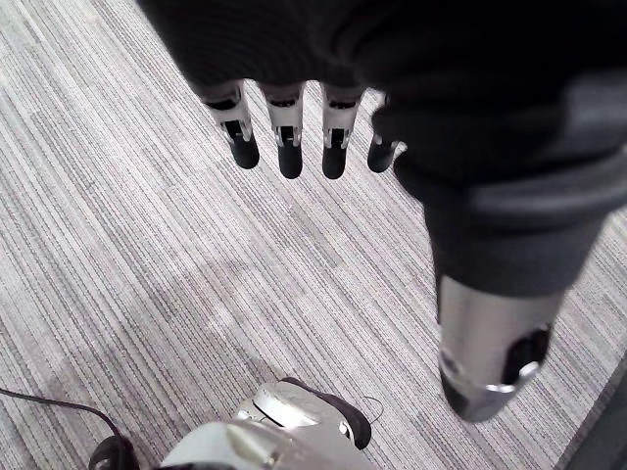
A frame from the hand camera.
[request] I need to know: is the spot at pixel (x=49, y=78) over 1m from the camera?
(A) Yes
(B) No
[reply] (B) No
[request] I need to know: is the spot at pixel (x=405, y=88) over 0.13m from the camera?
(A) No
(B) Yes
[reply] (A) No
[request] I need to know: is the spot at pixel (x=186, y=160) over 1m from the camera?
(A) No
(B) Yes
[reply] (A) No
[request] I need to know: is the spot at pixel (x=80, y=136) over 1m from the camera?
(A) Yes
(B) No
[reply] (B) No
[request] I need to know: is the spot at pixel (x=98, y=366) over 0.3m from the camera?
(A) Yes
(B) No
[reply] (A) Yes
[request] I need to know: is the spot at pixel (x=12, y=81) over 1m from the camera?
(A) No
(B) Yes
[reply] (A) No
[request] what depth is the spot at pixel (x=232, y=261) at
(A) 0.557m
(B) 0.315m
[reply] (A) 0.557m
